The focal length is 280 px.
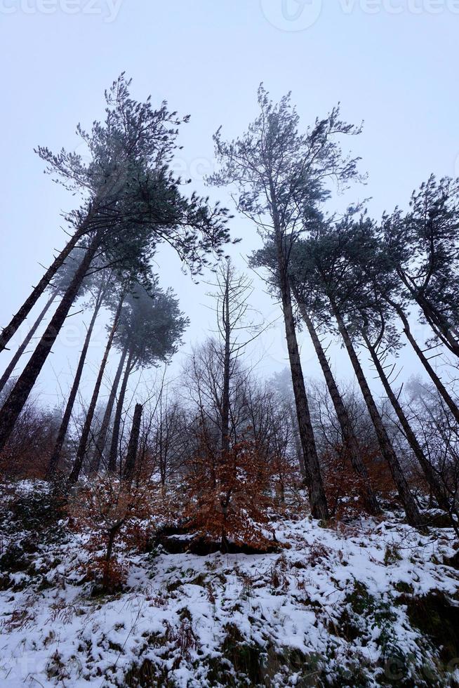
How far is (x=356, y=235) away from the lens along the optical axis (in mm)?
11062

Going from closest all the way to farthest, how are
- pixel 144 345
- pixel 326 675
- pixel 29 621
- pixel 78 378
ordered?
pixel 326 675 < pixel 29 621 < pixel 78 378 < pixel 144 345

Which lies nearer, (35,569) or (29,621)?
(29,621)

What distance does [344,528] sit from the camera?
6445 mm

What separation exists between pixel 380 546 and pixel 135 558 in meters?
5.16

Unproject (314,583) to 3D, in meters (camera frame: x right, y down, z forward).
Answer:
(1.38, 3.86, 4.45)

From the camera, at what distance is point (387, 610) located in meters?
3.83

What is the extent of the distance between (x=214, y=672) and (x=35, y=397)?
24999 millimetres

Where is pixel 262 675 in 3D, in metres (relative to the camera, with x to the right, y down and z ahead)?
(0.39, 3.91, 3.25)

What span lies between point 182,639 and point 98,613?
155 cm

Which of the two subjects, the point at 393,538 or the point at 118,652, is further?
the point at 393,538

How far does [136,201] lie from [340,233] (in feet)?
25.7

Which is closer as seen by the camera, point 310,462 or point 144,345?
point 310,462

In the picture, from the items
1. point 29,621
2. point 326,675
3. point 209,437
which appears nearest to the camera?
point 326,675

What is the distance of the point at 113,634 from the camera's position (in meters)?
3.74

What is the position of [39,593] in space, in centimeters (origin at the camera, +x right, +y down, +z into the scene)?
(-367, 482, 531)

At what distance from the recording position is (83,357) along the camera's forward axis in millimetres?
14773

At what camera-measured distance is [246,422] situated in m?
20.4

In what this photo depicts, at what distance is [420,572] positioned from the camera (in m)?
4.40

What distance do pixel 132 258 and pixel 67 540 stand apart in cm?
847

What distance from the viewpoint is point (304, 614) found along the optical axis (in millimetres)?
3842

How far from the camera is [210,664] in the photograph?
3.36m

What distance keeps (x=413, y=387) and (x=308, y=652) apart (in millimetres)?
49057
